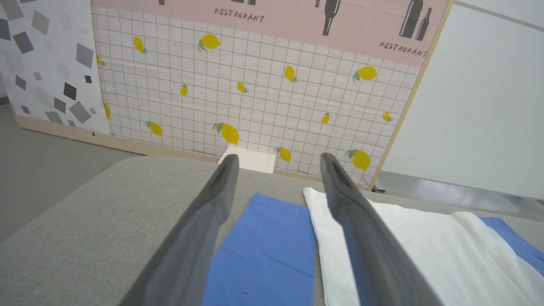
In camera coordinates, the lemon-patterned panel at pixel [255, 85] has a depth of 83.0 cm.
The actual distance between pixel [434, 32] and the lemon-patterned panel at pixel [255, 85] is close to 66.5 cm.
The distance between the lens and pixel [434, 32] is 70.0 cm.
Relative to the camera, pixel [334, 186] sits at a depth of 9.7 cm.
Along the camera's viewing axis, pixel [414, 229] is 33.4 cm out.
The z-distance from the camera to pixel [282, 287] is 22.1 cm.
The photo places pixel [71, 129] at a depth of 102.6 cm.
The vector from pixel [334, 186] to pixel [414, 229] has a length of 33.6 cm.
